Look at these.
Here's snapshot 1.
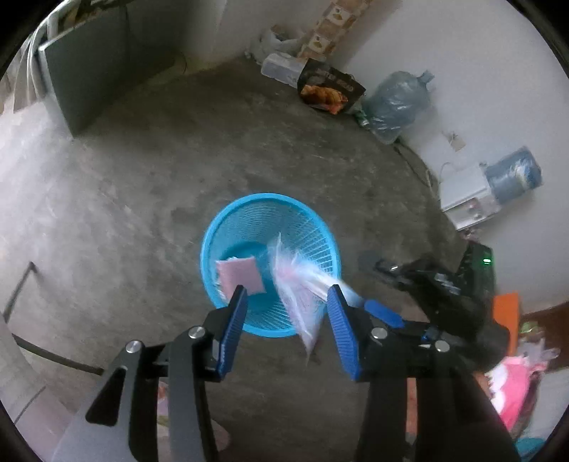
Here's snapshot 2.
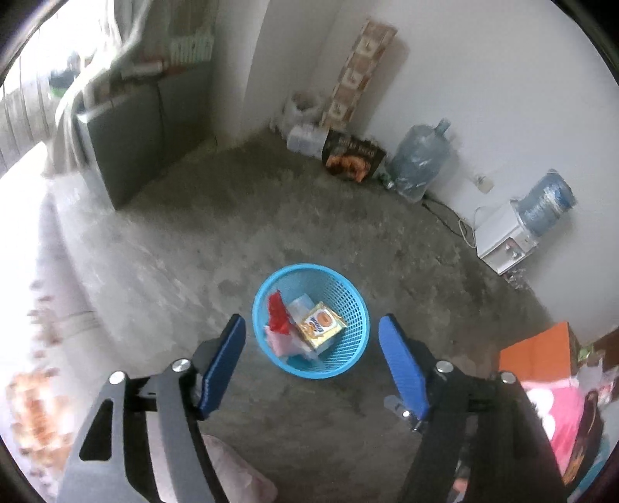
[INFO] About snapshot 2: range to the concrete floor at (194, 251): 682 millimeters
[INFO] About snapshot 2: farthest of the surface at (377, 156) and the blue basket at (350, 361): the surface at (377, 156)
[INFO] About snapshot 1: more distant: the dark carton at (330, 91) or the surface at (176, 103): the dark carton at (330, 91)
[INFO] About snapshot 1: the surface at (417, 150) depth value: 1170 millimeters
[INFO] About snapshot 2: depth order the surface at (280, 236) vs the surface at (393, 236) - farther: the surface at (393, 236)
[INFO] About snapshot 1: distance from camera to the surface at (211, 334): 79 millimeters
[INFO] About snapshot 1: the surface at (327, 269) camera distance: 410 millimeters
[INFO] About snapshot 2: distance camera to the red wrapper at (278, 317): 527 millimeters
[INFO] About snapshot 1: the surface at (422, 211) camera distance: 977 millimeters
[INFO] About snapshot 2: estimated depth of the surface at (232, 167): 921 millimeters
